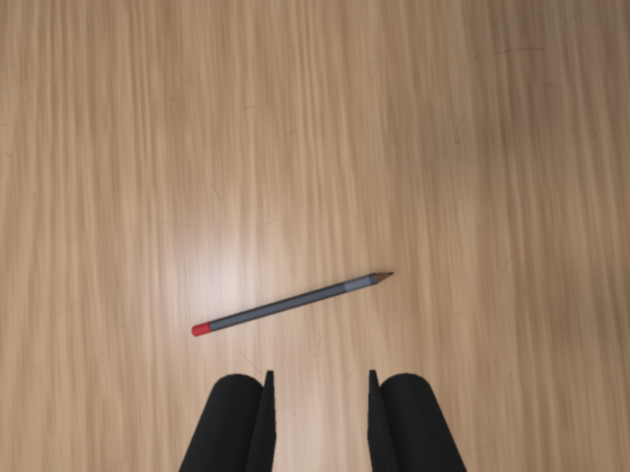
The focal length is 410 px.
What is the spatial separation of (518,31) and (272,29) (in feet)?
0.497

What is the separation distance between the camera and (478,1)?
0.819 feet

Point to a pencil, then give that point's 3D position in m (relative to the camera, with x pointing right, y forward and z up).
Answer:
(289, 303), at (-0.015, 0.253, -0.041)

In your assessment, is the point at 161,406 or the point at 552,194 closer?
the point at 552,194

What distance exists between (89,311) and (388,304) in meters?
0.201

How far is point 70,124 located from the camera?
0.953 feet

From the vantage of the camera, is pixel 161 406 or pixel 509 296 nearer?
pixel 509 296

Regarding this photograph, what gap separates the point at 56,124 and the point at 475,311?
30.8 centimetres

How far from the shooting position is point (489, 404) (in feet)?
0.781

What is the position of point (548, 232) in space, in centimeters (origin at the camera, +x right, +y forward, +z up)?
(13.4, 23.7, 0.2)

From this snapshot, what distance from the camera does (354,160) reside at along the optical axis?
0.844 ft

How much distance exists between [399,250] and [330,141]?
0.265 ft

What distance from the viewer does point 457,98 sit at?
0.249 m

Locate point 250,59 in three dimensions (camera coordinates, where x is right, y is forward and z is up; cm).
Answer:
(-4.2, 27.1, 11.6)

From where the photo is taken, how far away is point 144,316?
10.82 inches

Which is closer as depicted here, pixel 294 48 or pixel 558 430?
pixel 558 430

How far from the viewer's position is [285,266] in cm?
26.1

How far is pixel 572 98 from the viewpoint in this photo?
0.783ft
